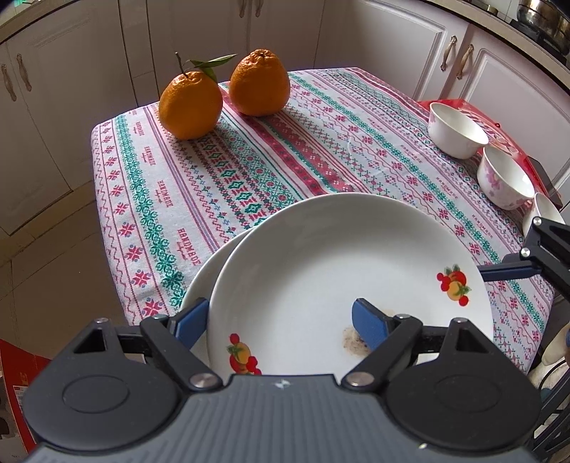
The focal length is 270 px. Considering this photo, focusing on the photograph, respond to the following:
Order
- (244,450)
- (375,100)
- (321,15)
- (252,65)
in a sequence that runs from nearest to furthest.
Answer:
(244,450) → (252,65) → (375,100) → (321,15)

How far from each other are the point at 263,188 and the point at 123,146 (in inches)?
7.50

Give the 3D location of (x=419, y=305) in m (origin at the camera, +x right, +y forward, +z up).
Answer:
(0.092, 0.157, -0.044)

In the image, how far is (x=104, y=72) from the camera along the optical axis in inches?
22.73

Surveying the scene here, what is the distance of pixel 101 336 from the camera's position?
0.260 feet

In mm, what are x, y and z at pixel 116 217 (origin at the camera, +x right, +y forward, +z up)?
(-162, 223, 21)

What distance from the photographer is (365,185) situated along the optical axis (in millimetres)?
279

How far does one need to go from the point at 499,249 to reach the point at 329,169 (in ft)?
0.802

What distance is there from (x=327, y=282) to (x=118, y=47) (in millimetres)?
910

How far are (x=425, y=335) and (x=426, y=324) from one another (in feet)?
0.251

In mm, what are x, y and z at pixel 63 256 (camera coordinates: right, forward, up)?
(-842, 767, -65)

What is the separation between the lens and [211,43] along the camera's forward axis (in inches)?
29.23

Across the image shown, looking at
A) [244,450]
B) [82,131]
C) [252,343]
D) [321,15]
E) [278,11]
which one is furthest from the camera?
[321,15]

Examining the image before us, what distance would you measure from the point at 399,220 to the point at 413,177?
6.69 inches

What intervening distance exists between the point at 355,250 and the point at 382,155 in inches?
8.05

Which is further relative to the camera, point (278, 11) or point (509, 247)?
point (278, 11)

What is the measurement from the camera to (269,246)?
0.157 m

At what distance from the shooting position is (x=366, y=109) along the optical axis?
1.263ft

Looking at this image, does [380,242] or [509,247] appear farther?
[509,247]

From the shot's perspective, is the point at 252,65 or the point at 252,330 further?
the point at 252,65

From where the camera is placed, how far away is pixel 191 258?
0.689 feet

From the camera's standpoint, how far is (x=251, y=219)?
238 mm

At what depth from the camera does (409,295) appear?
0.529 feet
